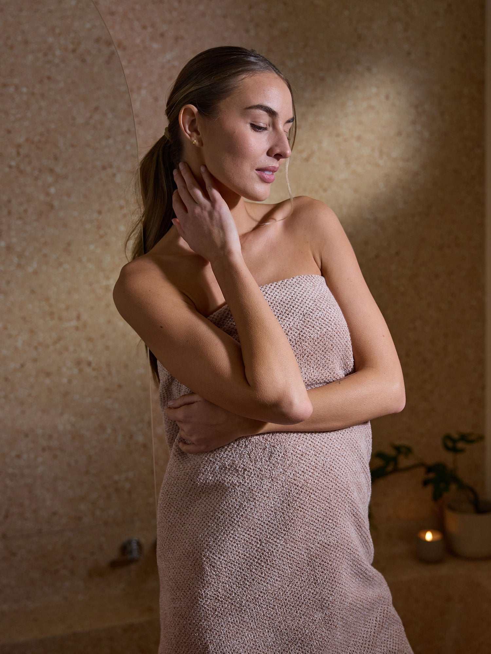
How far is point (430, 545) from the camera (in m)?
1.802
